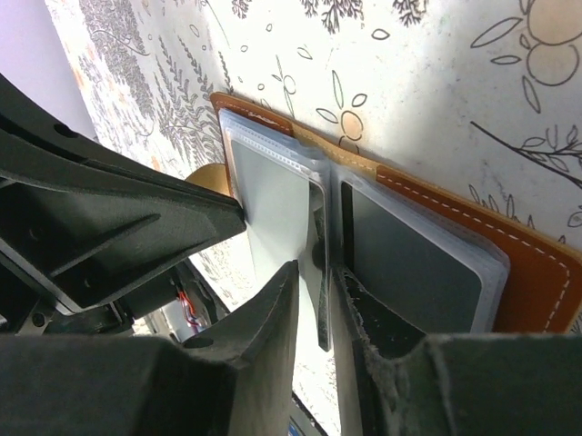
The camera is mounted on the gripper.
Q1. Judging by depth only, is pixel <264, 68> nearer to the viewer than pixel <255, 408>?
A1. No.

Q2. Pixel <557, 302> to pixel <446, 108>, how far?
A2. Around 49 mm.

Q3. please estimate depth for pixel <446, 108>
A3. Around 88 mm.

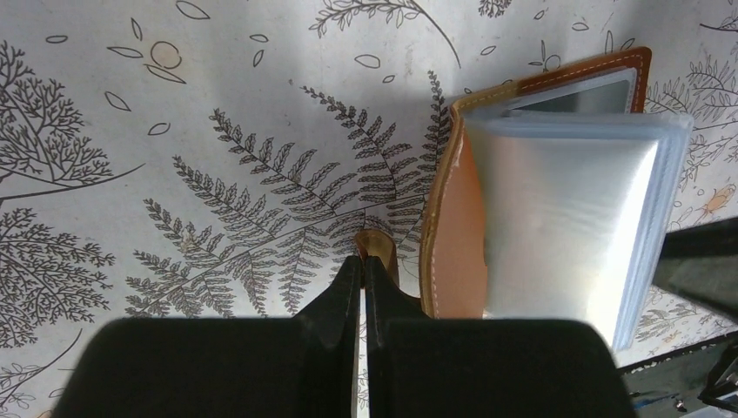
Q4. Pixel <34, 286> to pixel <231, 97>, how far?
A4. Around 93 mm.

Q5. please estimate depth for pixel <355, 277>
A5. Around 115 mm.

